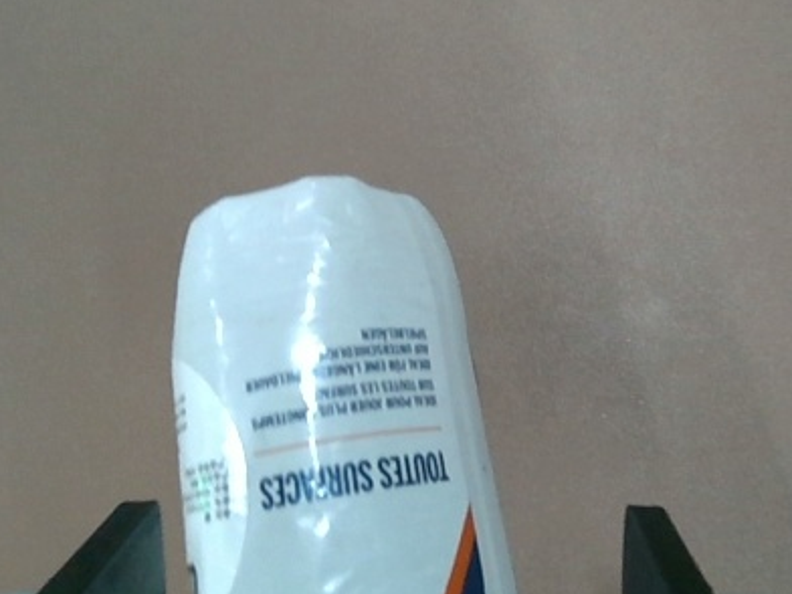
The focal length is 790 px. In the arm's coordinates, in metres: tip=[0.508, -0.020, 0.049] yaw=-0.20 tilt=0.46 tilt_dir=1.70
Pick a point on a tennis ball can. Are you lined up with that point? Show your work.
Tennis ball can: at (336, 449)
Going straight down, the gripper lands at: (393, 551)
Error right in the image ≈ -0.006 m
Error up in the image ≈ 0.018 m
Image right, in the arm's axes = (cos(yaw), sin(yaw)) = (cos(-0.20), sin(-0.20)) = (0.980, -0.199)
Image up, in the arm's axes = (-sin(yaw), cos(yaw)) = (0.199, 0.980)
Move = error right × image right + error up × image up = -0.006 × (0.980, -0.199) + 0.018 × (0.199, 0.980) = (-0.002, 0.019) m
Goal = tip + move = (0.508, -0.020) + (-0.002, 0.019) = (0.506, -0.001) m
Distance to move = √((-0.002)² + 0.019²) = 0.019 m
Lined up (within 0.02 m)? 0.019 < 0.02, so yes
